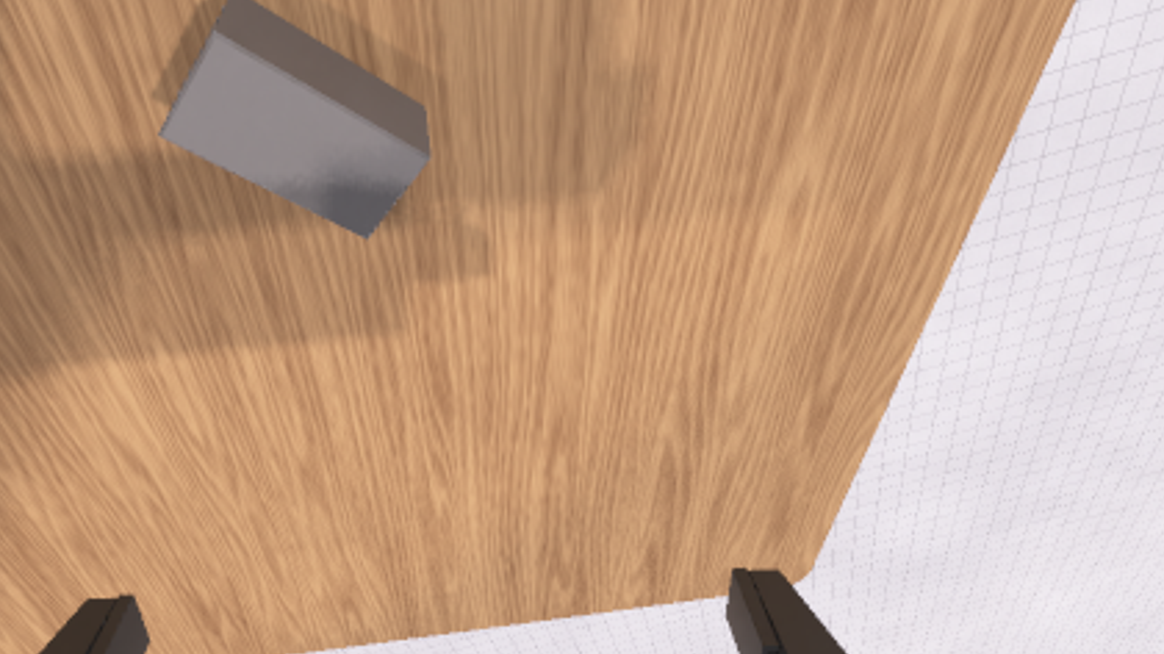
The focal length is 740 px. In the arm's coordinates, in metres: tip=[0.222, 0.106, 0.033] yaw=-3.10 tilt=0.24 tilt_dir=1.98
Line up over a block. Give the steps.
Block: at (297, 120)
Going straight down, the gripper lands at: (411, 217)
Error right in the image ≈ -0.020 m
Error up in the image ≈ 0.044 m
Image right, in the arm's axes = (cos(yaw), sin(yaw)) = (cos(-3.10), sin(-3.10)) = (-0.999, -0.042)
Image up, in the arm's axes = (-sin(yaw), cos(yaw)) = (0.042, -0.999)
Move = error right × image right + error up × image up = -0.020 × (-0.999, -0.042) + 0.044 × (0.042, -0.999) = (0.022, -0.043) m
Target = tip + move = (0.222, 0.106) + (0.022, -0.043) = (0.244, 0.063) m
Distance to move = √(0.022² + (-0.043)²) = 0.048 m
Lined up to begin with (within 0.02 m)? 0.048 ≥ 0.02, so no
